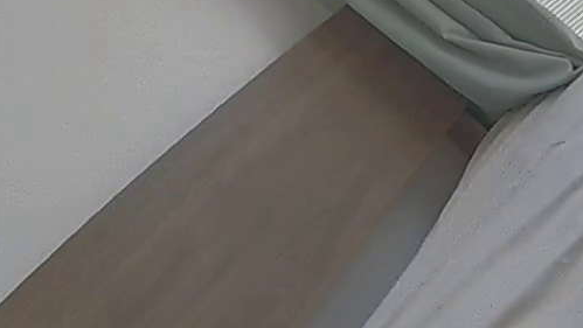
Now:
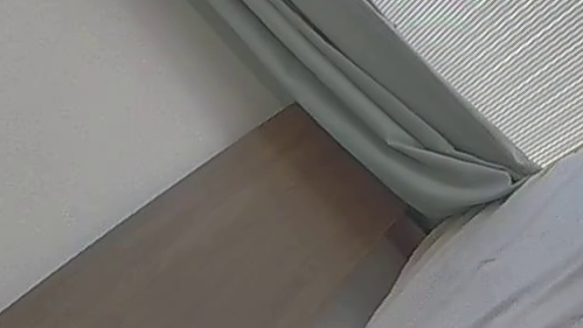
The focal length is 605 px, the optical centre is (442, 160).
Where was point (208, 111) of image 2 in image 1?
[257, 23]
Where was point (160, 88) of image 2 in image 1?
[207, 5]
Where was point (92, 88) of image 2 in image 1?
[139, 11]
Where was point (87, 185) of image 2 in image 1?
[144, 106]
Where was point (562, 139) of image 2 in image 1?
out of view
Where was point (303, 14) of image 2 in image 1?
out of view
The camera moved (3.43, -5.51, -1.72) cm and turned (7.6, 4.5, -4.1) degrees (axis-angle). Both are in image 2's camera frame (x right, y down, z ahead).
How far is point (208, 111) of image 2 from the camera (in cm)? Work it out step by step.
In image 1: (257, 23)
Lens distortion: too large to triangulate
Depth ≈ 137.5 cm
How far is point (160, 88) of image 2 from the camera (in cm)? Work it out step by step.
In image 1: (207, 5)
Lens distortion: too large to triangulate
Depth ≈ 131.9 cm
